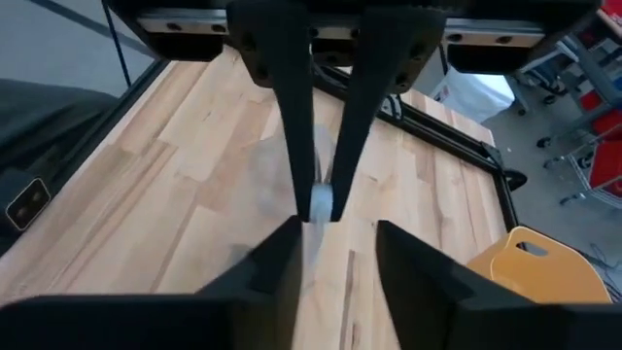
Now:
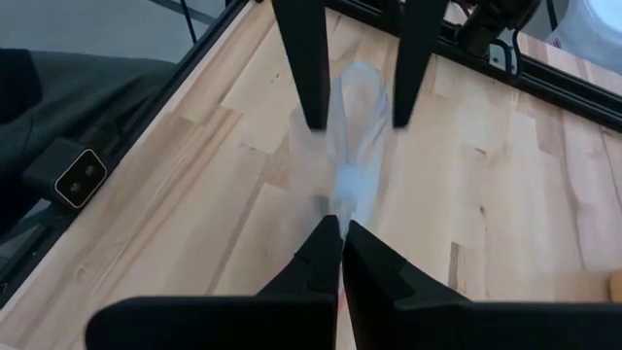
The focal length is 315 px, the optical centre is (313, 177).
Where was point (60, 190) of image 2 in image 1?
[9, 214]
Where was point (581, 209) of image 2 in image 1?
[444, 222]
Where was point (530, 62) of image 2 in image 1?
[410, 110]
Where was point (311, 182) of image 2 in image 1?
[237, 204]
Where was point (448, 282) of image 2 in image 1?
[345, 281]
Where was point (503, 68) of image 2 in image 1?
[391, 114]
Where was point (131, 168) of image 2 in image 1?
[73, 194]
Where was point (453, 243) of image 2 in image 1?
[350, 251]
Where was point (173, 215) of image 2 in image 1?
[115, 234]
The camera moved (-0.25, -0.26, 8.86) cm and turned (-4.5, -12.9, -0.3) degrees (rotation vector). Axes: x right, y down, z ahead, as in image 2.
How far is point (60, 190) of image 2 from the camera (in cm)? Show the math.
In image 1: (9, 214)
Lens distortion: small
Corrected for the turn = (9, 214) rotated by (4.5, 12.9, 0.3) degrees = (124, 184)
Disparity in x = 124 - 60 = 64 px
Pixels from centre = 124 - 313 = -189 px
Depth = (focal length · move right - pixels from centre · move ahead) / disparity = (315 · (-0.25) - (-189) · 8.86) / 64 = (-78.75 - (-1674.54)) / 64 = 1595.79 / 64 = 24.9 cm
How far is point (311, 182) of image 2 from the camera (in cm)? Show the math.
In image 1: (237, 204)
Lens distortion: small
Corrected for the turn = (237, 204) rotated by (4.5, 12.9, 0.3) degrees = (309, 178)
Disparity in y = 178 - 182 = -4 px, too small to triangulate
Depth by eye ≈ 35.4 cm
